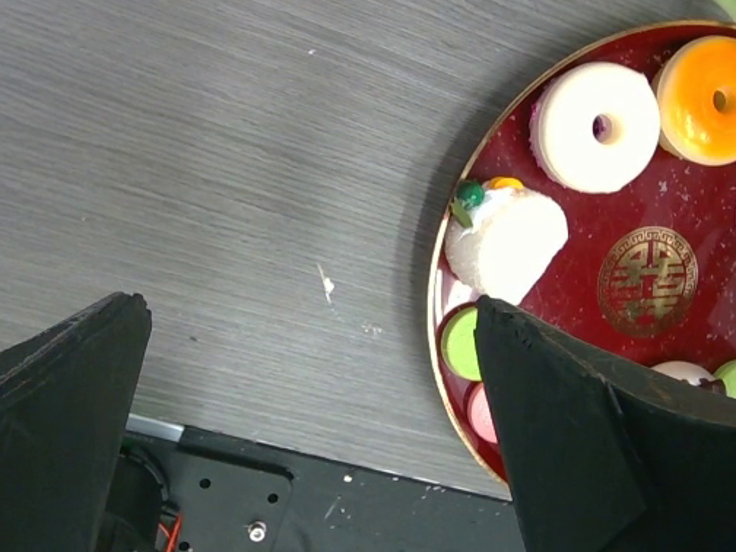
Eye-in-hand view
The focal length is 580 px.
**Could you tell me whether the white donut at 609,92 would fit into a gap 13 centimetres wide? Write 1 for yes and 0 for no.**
1

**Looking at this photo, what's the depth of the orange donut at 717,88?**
30.8 centimetres

